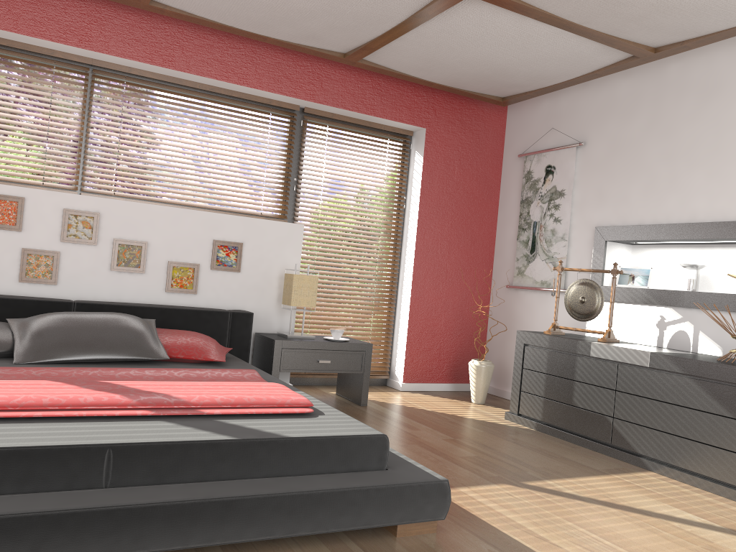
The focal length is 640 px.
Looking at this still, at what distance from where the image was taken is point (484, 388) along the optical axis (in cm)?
477

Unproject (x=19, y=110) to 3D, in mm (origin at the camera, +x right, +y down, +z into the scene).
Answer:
(-2151, -1023, 3937)

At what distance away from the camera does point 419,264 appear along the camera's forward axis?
5.11 meters

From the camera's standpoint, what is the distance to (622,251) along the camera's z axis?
14.7 ft

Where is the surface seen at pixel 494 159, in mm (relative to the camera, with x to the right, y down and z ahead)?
(1072, -993, 5419)

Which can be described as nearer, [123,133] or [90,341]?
[90,341]

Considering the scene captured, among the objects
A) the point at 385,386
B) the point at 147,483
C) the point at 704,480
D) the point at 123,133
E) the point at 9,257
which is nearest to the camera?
the point at 147,483

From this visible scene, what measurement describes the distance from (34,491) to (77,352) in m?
1.46

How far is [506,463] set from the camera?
3169mm

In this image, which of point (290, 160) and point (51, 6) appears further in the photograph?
point (290, 160)

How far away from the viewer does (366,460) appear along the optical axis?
220 cm

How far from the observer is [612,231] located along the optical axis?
4.34 metres

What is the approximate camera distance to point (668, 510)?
8.76 feet

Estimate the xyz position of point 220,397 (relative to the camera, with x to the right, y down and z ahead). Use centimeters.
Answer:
(-55, 45, 238)

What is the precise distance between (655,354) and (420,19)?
7.41 feet

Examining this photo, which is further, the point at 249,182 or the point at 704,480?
the point at 249,182

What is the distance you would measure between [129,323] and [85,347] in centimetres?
28

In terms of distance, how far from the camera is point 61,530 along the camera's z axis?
162 cm

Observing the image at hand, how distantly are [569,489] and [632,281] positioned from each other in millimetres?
1936

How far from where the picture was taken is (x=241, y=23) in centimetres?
393

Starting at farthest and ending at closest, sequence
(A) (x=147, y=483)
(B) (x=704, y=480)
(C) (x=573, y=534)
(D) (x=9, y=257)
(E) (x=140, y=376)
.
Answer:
(D) (x=9, y=257) → (B) (x=704, y=480) → (E) (x=140, y=376) → (C) (x=573, y=534) → (A) (x=147, y=483)

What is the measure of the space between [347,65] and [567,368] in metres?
2.68

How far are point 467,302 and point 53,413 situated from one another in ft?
12.5
